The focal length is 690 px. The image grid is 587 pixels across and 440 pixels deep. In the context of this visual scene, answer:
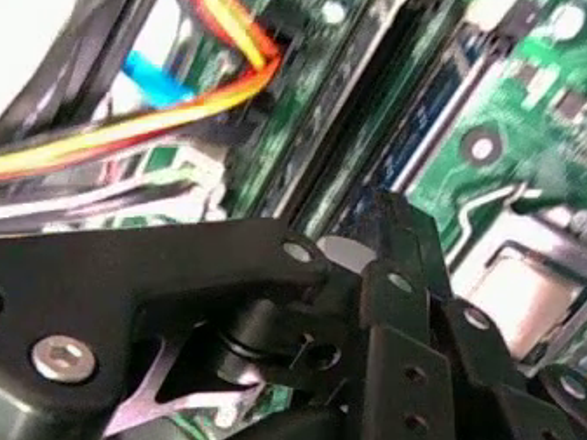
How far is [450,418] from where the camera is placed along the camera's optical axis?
3.43 inches

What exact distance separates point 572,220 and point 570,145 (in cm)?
2.2

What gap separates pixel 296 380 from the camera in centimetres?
11.5

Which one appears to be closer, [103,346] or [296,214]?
[103,346]

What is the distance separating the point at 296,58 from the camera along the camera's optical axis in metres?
0.184

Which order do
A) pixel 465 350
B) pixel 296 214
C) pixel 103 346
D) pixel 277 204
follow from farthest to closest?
pixel 296 214 → pixel 277 204 → pixel 465 350 → pixel 103 346

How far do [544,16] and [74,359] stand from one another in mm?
147

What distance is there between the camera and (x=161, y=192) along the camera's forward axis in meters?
0.168

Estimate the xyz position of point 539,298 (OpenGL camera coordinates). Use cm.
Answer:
(7.6, -2.4, -20.7)

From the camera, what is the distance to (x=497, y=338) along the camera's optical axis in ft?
0.414

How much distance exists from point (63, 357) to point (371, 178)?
133 mm

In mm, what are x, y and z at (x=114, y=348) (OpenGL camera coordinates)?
(-21, -15, -80)

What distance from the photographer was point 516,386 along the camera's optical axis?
0.365 feet

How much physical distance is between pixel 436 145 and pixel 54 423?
0.463 ft

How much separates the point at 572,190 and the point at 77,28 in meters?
0.140

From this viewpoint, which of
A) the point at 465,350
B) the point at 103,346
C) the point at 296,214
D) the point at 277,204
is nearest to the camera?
the point at 103,346

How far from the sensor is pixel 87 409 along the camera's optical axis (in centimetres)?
7.1

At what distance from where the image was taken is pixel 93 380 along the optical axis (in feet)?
0.245

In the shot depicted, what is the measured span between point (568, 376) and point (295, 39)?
94 mm

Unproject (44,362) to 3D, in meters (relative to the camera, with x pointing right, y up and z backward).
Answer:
(-0.026, -0.015, -0.074)

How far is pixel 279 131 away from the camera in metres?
0.193

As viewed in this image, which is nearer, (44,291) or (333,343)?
(44,291)

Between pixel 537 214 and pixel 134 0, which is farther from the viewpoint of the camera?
pixel 537 214
